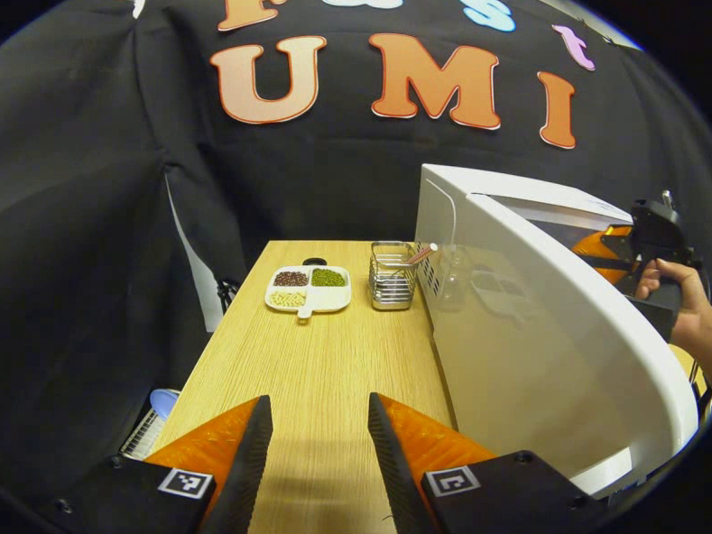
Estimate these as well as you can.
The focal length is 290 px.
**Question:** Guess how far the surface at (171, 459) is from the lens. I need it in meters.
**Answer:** Looks like 0.061 m.

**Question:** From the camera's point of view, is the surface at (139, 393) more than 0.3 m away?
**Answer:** Yes

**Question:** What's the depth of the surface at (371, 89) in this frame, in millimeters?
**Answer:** It's 614 mm away.

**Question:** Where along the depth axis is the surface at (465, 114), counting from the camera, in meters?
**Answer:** 0.648 m.

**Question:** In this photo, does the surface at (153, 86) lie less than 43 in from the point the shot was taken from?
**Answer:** Yes

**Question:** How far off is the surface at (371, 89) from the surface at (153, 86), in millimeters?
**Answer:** Approximately 610 mm.

